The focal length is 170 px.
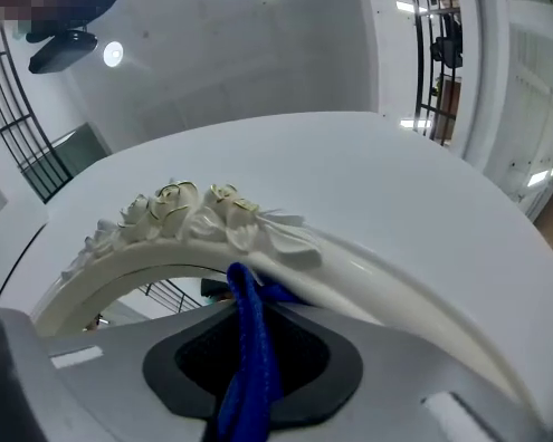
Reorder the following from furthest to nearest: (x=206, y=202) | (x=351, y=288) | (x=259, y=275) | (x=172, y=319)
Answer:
(x=206, y=202) > (x=259, y=275) > (x=351, y=288) > (x=172, y=319)

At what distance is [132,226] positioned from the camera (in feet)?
0.464

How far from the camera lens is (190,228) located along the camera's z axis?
0.432 ft

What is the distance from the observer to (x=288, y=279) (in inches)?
3.92

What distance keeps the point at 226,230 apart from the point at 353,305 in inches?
3.77

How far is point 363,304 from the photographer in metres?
0.078

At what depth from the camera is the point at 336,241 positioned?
0.343 ft

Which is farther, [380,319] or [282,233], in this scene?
[282,233]

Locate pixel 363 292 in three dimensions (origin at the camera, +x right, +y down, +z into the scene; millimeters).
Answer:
(46, 37, 81)

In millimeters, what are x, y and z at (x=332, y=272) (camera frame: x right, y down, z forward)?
(31, 29, 92)

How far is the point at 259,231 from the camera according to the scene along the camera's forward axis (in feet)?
0.384

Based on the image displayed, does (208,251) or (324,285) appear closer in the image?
(324,285)

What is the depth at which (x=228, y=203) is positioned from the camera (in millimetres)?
129

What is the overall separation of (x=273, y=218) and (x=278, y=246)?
0.023 m

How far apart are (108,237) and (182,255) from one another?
4.11 inches

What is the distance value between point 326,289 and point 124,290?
0.772ft

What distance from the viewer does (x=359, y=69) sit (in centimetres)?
234.7
